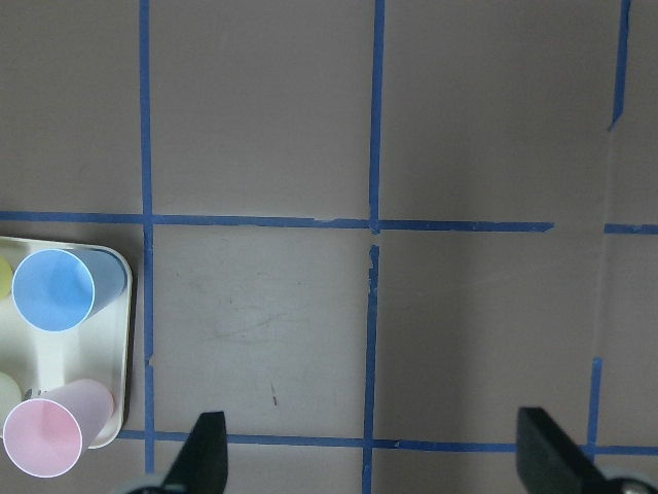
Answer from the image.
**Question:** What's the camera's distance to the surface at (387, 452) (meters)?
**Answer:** 0.525m

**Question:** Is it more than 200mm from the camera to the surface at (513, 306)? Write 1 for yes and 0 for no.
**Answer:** 1

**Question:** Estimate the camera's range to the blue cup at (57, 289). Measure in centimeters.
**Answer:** 48.2cm

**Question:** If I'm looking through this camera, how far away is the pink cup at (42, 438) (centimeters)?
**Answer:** 47.6cm

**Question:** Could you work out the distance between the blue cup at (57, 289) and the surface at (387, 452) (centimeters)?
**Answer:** 38.7cm

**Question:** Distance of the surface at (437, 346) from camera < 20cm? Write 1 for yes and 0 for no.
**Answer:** 0

